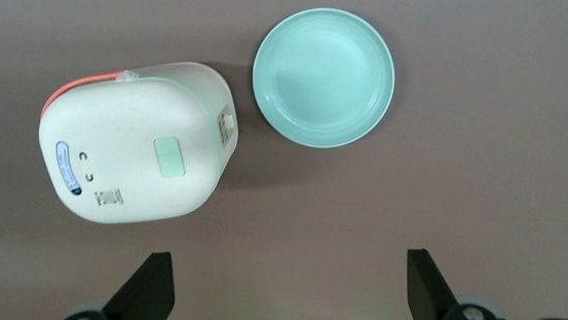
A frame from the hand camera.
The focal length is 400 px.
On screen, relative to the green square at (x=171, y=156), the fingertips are lower.
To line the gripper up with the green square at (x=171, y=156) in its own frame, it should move 0.149m left and 0.031m down.
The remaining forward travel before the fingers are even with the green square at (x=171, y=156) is 0.262m.
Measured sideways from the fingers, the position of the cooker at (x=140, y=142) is 0.180m left.
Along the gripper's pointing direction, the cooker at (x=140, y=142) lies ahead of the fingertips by 0.260m.
